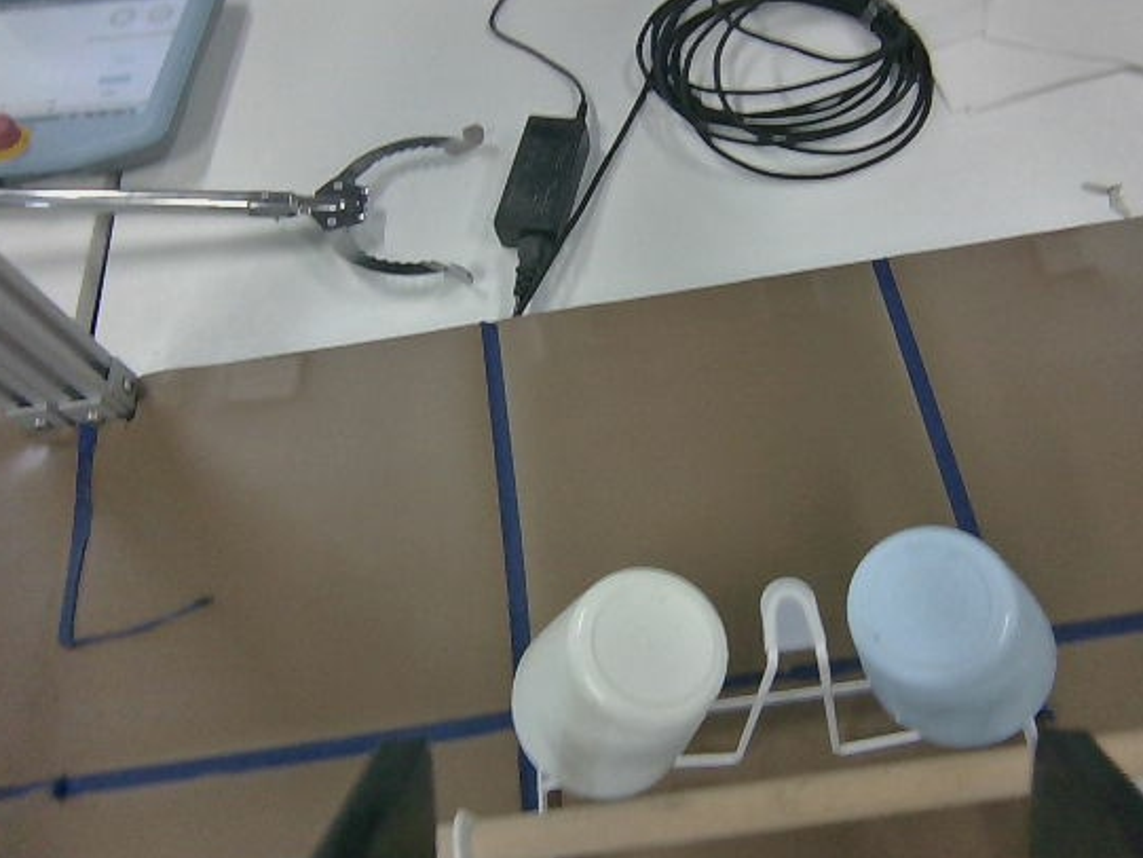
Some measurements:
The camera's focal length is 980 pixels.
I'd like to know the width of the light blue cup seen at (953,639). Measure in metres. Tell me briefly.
The physical width of the light blue cup seen at (953,639) comes out to 0.090 m.
